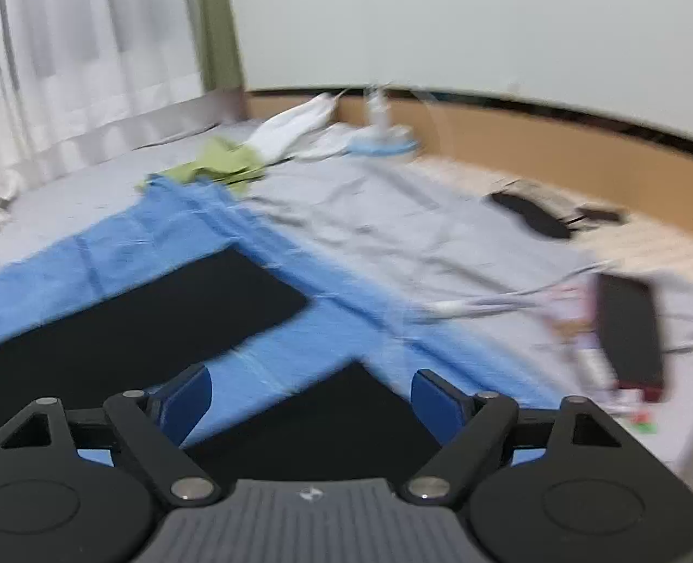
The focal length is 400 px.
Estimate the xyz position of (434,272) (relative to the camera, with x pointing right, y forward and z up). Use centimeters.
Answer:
(8.9, 40.4, 0.9)

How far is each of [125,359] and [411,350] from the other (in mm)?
270

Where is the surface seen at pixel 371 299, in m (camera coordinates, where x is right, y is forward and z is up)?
(0.023, 0.378, -0.017)

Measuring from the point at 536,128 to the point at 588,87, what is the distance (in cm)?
12.1

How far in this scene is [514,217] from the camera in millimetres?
509

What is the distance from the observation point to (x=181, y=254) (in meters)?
0.520

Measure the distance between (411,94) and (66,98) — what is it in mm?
1285

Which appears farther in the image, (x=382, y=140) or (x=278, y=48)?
(x=278, y=48)

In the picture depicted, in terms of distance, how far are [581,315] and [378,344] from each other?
18.2cm

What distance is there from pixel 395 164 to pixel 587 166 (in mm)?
332

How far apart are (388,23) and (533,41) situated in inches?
13.52

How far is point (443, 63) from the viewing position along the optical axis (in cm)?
66.4

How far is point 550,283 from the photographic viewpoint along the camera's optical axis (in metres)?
0.366

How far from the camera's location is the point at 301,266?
0.448 meters

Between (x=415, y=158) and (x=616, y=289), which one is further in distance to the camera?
(x=415, y=158)

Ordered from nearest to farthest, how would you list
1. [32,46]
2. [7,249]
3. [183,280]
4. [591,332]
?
[591,332], [183,280], [7,249], [32,46]

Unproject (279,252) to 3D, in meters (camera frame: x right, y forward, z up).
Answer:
(-0.080, 0.486, 0.036)

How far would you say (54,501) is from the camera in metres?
0.042

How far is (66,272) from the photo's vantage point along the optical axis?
518mm

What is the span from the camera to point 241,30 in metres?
1.231

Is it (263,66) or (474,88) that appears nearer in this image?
(474,88)

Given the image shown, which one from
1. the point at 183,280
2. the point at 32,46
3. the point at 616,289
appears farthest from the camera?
the point at 32,46

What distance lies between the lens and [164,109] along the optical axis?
4.701 feet
